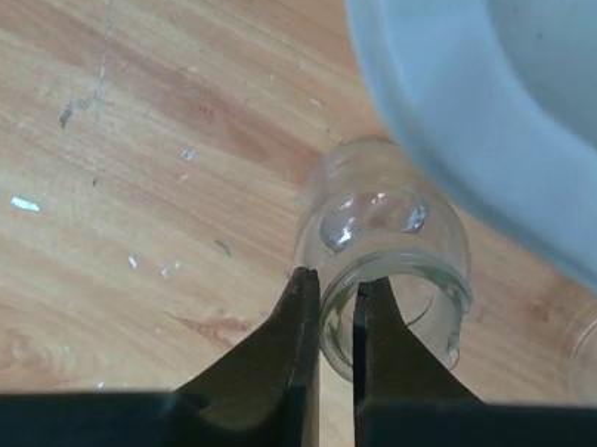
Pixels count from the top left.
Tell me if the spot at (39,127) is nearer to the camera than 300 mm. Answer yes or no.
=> Yes.
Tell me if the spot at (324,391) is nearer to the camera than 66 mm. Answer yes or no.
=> No.
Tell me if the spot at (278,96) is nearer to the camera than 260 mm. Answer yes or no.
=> Yes.
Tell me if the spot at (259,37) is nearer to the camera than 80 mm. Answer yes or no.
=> No.
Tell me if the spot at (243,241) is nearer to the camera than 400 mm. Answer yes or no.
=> Yes.
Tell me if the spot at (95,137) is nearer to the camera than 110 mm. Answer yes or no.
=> No.
